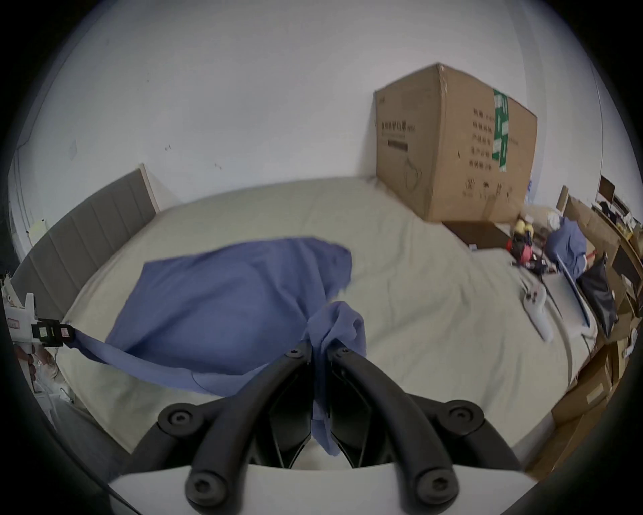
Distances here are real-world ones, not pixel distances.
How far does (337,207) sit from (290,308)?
448mm

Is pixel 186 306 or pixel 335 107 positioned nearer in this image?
pixel 186 306

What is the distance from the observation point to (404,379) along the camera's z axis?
8.48 inches

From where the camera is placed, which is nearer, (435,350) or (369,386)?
(369,386)

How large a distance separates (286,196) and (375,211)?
1.303 ft

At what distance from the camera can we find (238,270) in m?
0.404

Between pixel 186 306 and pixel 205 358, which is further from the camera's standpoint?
pixel 186 306

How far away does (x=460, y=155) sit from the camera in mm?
411

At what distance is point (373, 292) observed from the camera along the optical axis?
1.141 ft

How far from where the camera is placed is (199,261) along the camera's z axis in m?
0.452

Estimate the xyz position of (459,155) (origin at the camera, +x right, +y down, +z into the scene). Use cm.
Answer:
(40.8, -30.4, 41.3)

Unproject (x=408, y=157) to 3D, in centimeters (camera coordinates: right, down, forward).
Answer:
(32.6, -37.9, 60.4)

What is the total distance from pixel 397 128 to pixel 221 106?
0.916 m

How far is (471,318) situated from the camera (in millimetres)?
270

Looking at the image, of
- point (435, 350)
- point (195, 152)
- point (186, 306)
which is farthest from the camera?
point (195, 152)

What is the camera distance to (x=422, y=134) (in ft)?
1.548

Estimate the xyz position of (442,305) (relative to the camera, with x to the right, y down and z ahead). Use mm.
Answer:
(227, 89, 304)

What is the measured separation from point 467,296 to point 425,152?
1.466ft

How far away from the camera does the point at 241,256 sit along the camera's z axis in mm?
439

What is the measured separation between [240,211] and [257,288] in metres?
0.482

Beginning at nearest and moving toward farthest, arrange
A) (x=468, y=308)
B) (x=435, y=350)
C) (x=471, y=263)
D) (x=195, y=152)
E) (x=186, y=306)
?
(x=435, y=350)
(x=468, y=308)
(x=186, y=306)
(x=471, y=263)
(x=195, y=152)

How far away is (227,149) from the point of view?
887 millimetres

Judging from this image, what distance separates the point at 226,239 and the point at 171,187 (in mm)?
924
